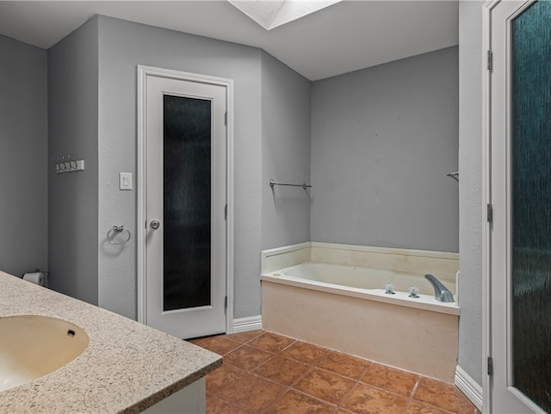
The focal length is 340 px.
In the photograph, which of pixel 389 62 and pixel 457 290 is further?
pixel 389 62

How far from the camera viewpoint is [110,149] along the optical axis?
241 centimetres

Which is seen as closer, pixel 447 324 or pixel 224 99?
pixel 447 324

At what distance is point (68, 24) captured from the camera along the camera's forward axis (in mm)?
2516

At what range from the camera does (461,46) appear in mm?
1957

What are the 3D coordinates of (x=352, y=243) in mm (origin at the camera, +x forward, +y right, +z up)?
(3414, 777, -370)

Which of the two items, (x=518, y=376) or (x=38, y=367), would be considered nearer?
(x=38, y=367)

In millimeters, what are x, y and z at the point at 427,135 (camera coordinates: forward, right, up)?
(2994, 1337, 631)

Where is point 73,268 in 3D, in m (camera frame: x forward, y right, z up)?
(2.62, -1.57, -0.47)

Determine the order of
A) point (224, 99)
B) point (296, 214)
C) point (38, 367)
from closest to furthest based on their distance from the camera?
point (38, 367) → point (224, 99) → point (296, 214)

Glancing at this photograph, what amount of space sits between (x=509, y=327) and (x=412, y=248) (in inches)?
60.6

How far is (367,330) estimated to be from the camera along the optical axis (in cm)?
235

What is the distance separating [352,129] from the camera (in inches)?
134

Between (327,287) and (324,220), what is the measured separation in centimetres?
118

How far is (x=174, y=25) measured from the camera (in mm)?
2516

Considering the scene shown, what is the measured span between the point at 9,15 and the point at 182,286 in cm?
231

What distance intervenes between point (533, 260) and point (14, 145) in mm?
3533

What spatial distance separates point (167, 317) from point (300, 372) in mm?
1098

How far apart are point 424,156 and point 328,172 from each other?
945mm

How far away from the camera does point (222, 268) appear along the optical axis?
2768 millimetres

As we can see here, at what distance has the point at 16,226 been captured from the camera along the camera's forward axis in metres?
2.77

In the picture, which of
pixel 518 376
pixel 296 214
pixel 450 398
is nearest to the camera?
pixel 518 376

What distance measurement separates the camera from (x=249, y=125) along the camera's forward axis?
286 cm
